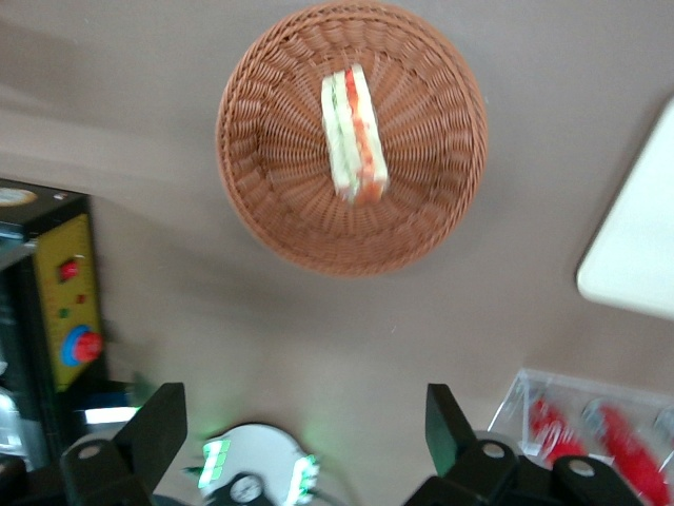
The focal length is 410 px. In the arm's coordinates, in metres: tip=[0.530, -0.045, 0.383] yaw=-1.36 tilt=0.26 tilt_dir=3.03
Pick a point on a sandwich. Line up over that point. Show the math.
Sandwich: at (353, 132)
Where the gripper would land: (352, 179)
Gap right in the picture ≈ 0.005 m
Gap up in the picture ≈ 0.066 m
Picture right, in the arm's axes = (cos(yaw), sin(yaw)) = (cos(-1.36), sin(-1.36)) = (0.209, -0.978)
Picture up, in the arm's axes = (-sin(yaw), cos(yaw)) = (0.978, 0.209)
Move = gap right × picture right + gap up × picture up = 0.005 × (0.209, -0.978) + 0.066 × (0.978, 0.209) = (0.066, 0.009) m
Target = tip + move = (0.530, -0.045) + (0.066, 0.009) = (0.596, -0.036) m
Length of the move = √(0.066² + 0.009²) = 0.067 m
Lined up already (within 0.02 m)? 0.067 ≥ 0.02, so no
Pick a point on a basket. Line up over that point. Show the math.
Basket: at (262, 178)
Where the gripper would land: (352, 179)
Gap right in the picture ≈ -0.110 m
Gap up in the picture ≈ 0.004 m
Picture right, in the arm's axes = (cos(yaw), sin(yaw)) = (cos(-1.36), sin(-1.36)) = (0.209, -0.978)
Picture up, in the arm's axes = (-sin(yaw), cos(yaw)) = (0.978, 0.209)
Move = gap right × picture right + gap up × picture up = -0.110 × (0.209, -0.978) + 0.004 × (0.978, 0.209) = (-0.019, 0.108) m
Target = tip + move = (0.530, -0.045) + (-0.019, 0.108) = (0.511, 0.063) m
Length of the move = √((-0.019)² + 0.108²) = 0.110 m
Lined up already (within 0.02 m)? 0.110 ≥ 0.02, so no
